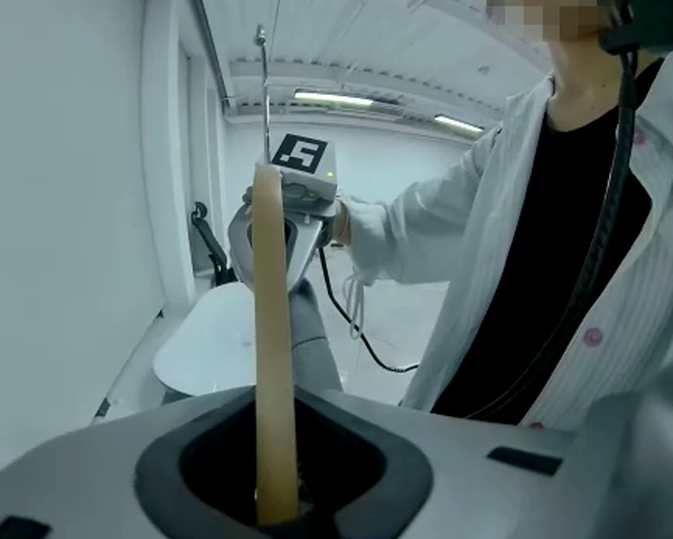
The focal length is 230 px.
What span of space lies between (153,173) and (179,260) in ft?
1.83

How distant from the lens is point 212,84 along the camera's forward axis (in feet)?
7.43

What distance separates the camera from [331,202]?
0.905ft

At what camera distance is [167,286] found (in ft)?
4.06

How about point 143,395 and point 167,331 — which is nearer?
point 143,395

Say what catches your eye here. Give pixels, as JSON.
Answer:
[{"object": "wooden bar", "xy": [269, 342]}]

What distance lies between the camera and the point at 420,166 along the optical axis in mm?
5530

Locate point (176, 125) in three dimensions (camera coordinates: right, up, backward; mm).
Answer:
(-934, 926, -1091)

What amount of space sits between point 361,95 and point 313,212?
4.59 m

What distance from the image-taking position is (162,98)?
2.971 ft

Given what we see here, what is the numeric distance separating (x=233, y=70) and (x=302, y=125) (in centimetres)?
214.1

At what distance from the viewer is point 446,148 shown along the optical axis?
18.673 feet

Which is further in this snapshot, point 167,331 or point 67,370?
point 167,331

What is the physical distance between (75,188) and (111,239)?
297mm

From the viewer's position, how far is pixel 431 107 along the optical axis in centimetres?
421.9

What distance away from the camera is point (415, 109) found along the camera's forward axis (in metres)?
4.37

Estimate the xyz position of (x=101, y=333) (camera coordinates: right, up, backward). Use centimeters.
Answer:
(-89.2, -25.7, -60.1)

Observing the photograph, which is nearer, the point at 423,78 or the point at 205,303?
the point at 205,303
